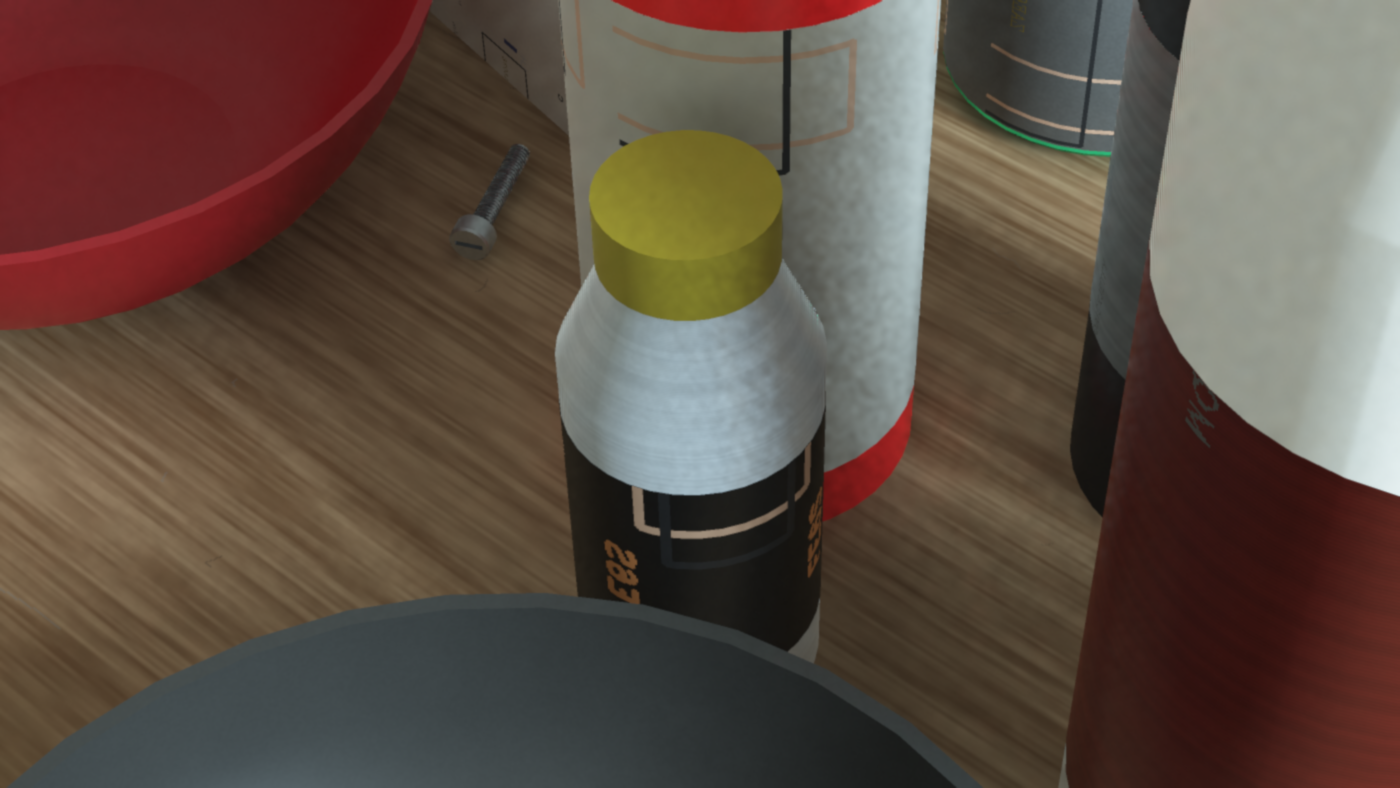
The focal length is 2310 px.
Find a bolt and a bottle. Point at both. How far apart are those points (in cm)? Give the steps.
Bolt: at (478, 226), depth ≈ 50.5 cm
Bottle: at (695, 395), depth ≈ 36.3 cm
Gap across the image ≈ 6.0 cm
Depth gap = 50.5 − 36.3 = 14.2 cm
Distance = √(gap across the image² + depth gap²) = √(6.0² + 14.2²) = 15.4 cm
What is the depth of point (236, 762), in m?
0.374
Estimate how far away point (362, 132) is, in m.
0.469
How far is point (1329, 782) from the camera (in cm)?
30.5
